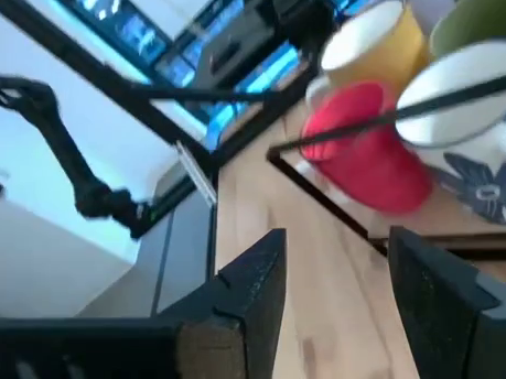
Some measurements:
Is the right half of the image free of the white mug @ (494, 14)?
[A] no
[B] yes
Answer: A
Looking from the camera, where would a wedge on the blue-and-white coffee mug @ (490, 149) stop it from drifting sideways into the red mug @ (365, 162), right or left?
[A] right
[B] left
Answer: B
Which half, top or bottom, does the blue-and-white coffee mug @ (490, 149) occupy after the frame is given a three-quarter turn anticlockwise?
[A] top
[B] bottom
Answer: B
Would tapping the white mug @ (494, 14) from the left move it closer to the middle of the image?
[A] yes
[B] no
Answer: B
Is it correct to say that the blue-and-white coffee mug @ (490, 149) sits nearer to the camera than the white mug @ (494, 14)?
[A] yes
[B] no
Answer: A
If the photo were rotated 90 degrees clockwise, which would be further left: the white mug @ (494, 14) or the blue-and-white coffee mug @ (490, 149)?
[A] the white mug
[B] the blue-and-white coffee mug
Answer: B
